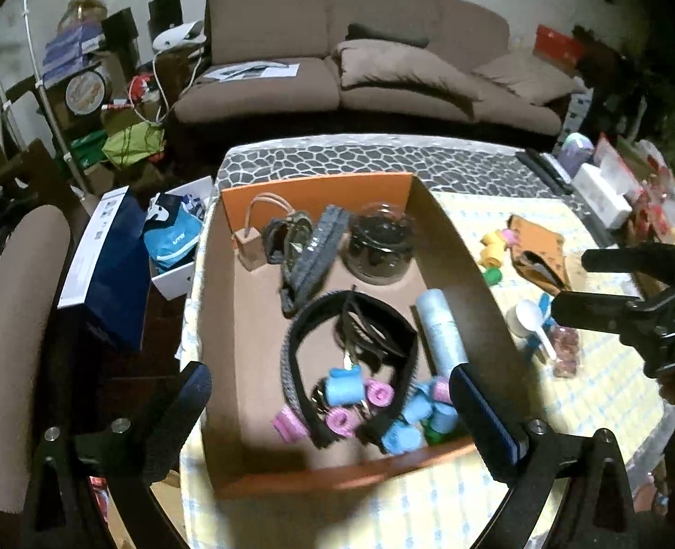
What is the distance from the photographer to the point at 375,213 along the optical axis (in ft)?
1.06

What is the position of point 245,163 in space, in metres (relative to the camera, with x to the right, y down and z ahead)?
(-0.167, -0.206, 0.482)

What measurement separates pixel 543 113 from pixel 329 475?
1.65 m

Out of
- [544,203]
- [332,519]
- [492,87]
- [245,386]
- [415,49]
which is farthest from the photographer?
[492,87]

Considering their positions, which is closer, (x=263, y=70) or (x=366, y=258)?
(x=366, y=258)

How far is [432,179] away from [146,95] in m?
1.18

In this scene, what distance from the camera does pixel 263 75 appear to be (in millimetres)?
838

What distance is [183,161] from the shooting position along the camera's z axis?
1006mm

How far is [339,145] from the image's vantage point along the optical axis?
0.53 metres

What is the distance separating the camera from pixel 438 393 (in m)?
0.21

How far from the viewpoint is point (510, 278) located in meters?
0.36

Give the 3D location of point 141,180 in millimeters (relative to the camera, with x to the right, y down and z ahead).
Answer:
(-868, -427, 1005)

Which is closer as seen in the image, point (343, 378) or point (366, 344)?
point (343, 378)

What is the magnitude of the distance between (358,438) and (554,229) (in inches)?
20.21

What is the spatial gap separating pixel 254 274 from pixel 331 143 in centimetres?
34.3

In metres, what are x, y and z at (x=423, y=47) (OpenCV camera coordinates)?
(0.416, -1.076, 0.994)

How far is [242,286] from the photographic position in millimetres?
324

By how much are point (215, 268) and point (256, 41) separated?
4.599 feet

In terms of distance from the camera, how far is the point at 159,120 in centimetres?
82.4

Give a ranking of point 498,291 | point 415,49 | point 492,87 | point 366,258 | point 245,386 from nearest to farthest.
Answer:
point 245,386 < point 366,258 < point 498,291 < point 415,49 < point 492,87

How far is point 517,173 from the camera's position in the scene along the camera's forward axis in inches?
21.53

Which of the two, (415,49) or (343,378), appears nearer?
(343,378)

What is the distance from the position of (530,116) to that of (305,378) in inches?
58.50
